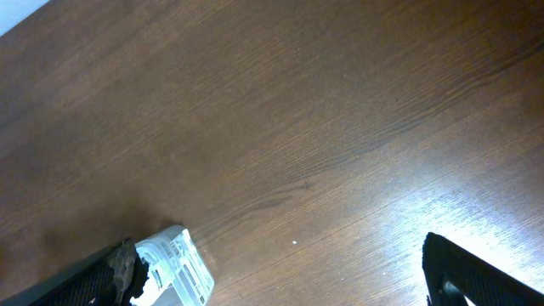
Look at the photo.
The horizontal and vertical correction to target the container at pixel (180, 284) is 10 centimeters to the left and 20 centimeters down.
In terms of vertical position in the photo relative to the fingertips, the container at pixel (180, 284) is further down.
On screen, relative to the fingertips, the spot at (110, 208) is higher.
